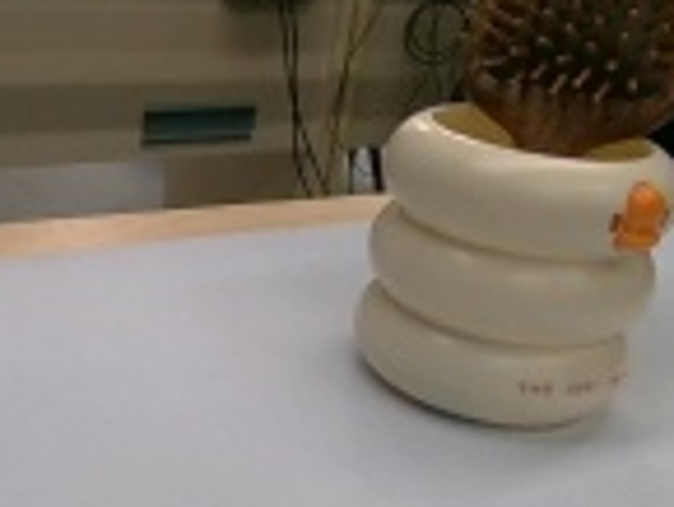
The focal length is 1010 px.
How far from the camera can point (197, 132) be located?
68.14 inches

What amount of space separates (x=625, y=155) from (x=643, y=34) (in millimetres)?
42

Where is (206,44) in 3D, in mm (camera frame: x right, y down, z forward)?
(-217, -340, 1675)

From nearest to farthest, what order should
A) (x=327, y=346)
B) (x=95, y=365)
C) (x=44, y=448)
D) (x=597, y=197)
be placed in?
(x=44, y=448) < (x=597, y=197) < (x=95, y=365) < (x=327, y=346)

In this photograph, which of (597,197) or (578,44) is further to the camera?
(578,44)

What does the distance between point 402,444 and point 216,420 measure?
0.07 metres

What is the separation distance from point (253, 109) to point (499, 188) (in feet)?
4.78

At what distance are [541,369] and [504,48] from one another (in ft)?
0.40

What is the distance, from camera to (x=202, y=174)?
70.42 inches

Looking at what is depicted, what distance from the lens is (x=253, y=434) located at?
349 millimetres

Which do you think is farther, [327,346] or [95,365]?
[327,346]

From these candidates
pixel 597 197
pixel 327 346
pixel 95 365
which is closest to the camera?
pixel 597 197

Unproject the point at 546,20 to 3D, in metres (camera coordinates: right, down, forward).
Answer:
(0.072, -0.083, 0.397)

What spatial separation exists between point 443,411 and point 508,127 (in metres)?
0.11

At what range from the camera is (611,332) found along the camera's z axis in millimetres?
383

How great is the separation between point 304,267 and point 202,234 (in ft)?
0.32

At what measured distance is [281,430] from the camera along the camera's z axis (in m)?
0.35

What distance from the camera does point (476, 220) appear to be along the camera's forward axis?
356mm

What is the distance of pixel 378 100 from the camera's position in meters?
1.90

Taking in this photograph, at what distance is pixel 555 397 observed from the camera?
0.38 m

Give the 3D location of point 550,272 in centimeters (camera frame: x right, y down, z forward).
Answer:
(6.9, 0.7, 36.0)

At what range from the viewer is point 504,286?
36.0 cm
